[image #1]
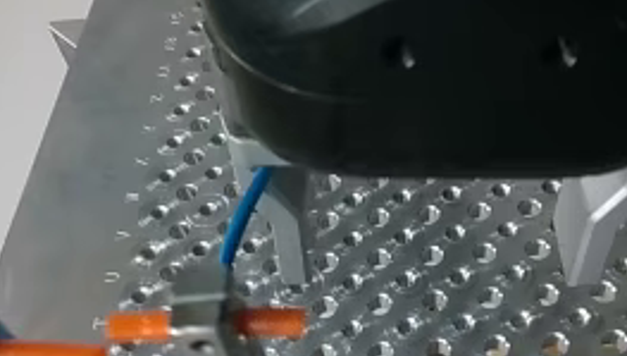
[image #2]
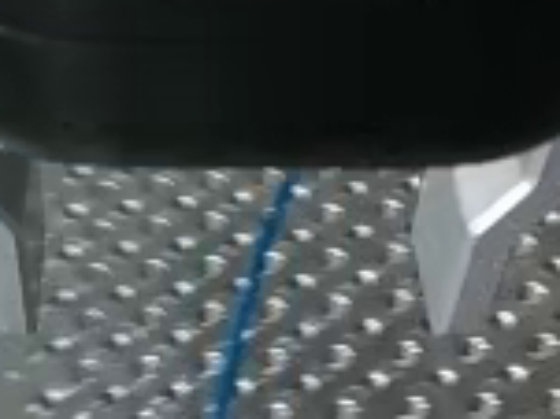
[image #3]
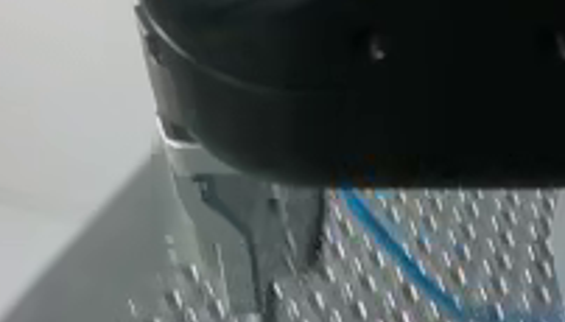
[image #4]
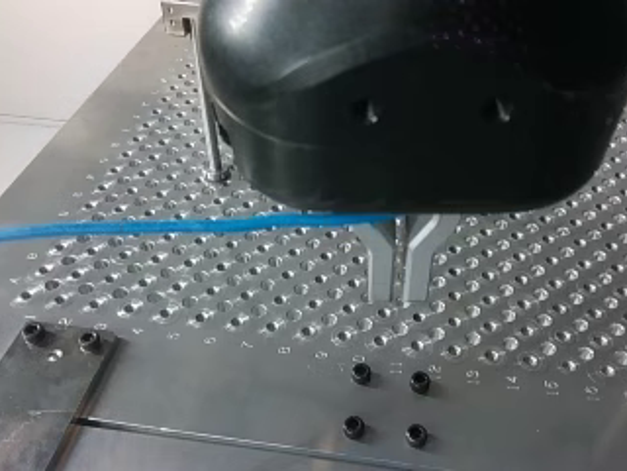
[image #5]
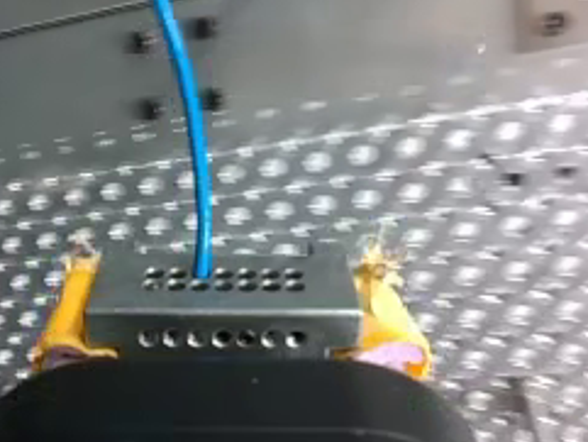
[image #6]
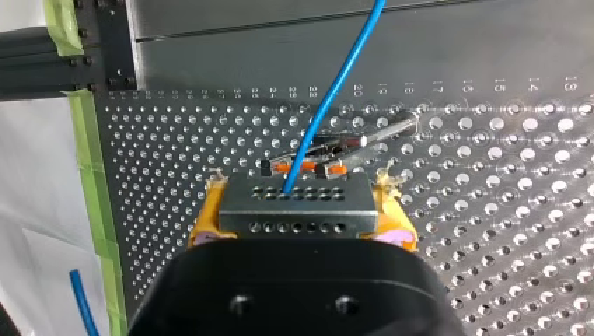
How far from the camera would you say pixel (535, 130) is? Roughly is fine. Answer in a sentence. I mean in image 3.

The distance from the camera to pixel (535, 130) is 89 millimeters.

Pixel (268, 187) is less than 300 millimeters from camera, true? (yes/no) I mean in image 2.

no

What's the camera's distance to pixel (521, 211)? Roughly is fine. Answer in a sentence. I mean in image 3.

The distance from the camera to pixel (521, 211) is 451 millimeters.

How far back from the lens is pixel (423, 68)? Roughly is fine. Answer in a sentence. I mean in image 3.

By my estimate, pixel (423, 68) is 84 millimeters from the camera.

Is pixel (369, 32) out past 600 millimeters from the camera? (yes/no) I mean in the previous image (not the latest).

no

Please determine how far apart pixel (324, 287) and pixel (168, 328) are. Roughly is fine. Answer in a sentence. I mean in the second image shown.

Going straight from pixel (324, 287) to pixel (168, 328) covers 52 millimeters.

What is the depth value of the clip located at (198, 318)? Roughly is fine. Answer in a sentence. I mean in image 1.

Seen from the camera, the clip located at (198, 318) lies at a depth of 70 millimeters.

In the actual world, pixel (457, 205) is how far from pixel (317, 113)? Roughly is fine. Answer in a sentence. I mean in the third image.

The vector from pixel (457, 205) to pixel (317, 113) has a length of 378 millimeters.

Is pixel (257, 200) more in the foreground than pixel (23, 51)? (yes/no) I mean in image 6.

yes

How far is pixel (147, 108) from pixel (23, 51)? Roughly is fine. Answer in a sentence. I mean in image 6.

The distance from pixel (147, 108) to pixel (23, 51) is 231 millimeters.

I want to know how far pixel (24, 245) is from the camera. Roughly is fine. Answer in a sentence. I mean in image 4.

By my estimate, pixel (24, 245) is 378 millimeters from the camera.

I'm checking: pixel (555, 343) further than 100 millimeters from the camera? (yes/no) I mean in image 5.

yes

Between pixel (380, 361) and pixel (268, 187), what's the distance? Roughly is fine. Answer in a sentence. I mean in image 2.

The vector from pixel (380, 361) to pixel (268, 187) has a length of 84 millimeters.

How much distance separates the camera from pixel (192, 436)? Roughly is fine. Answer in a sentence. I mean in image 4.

The distance between the camera and pixel (192, 436) comes out to 281 millimeters.

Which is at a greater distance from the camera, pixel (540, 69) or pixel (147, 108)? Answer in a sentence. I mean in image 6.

Comparing pixel (147, 108) and pixel (540, 69), the more distant object is pixel (147, 108).

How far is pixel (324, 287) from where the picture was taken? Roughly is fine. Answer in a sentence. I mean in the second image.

Pixel (324, 287) is at a depth of 370 millimeters.

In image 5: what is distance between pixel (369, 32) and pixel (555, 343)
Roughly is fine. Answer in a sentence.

The Euclidean distance from pixel (369, 32) to pixel (555, 343) measures 158 millimeters.

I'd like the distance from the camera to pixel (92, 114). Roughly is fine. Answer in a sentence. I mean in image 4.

The z-distance from the camera to pixel (92, 114) is 492 millimeters.

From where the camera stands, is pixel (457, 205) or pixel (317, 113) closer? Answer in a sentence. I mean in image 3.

Measured from the camera, the closer of pixel (457, 205) and pixel (317, 113) is pixel (317, 113).

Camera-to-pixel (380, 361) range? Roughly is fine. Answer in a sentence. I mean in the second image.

The scene depth at pixel (380, 361) is 349 millimeters.

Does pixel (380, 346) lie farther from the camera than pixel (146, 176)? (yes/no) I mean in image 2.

no

